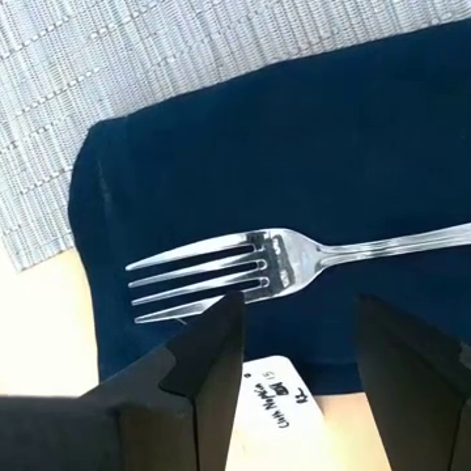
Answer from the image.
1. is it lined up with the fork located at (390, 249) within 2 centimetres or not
no
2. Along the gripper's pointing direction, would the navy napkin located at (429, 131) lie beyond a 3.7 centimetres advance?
yes
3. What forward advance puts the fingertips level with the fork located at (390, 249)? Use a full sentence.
Along where the gripper points, the separation between its tips and the fork located at (390, 249) is 5.2 centimetres.
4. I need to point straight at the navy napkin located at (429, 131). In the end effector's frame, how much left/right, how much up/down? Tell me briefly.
Move 5.0 centimetres to the right and 4.0 centimetres up.
